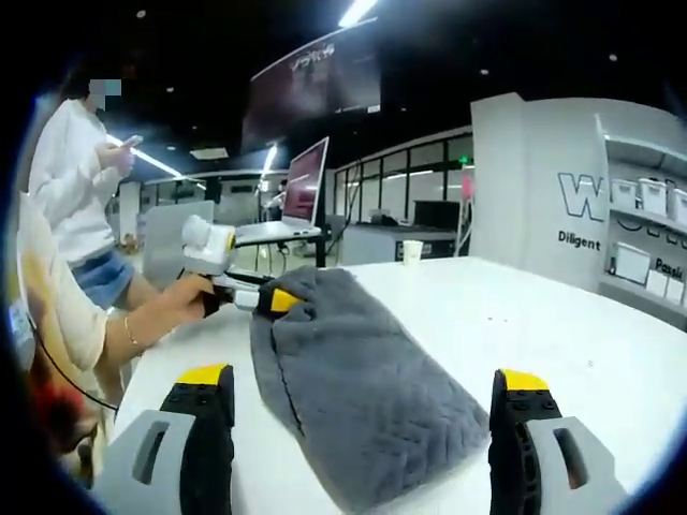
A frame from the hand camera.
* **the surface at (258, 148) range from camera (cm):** 66.8
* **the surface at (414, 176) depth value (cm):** 411.1
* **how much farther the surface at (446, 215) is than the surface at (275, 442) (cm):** 307.6
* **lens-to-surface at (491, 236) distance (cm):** 229.2
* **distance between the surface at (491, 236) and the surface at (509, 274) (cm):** 188.0
